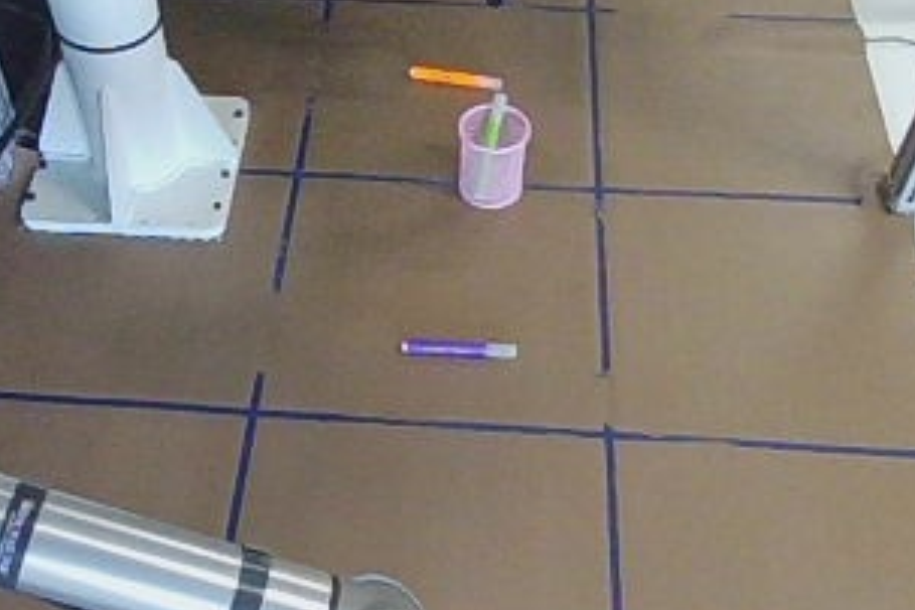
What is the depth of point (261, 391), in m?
1.276
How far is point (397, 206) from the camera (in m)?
1.450
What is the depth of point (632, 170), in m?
1.495
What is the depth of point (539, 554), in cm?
115.2
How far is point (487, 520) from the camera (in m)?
1.178
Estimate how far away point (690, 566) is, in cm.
114.6
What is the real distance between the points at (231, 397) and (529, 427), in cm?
34.1
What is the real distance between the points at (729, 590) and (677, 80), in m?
0.832
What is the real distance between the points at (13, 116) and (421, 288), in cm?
56.4
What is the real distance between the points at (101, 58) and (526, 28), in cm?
68.9
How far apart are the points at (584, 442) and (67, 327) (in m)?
0.625
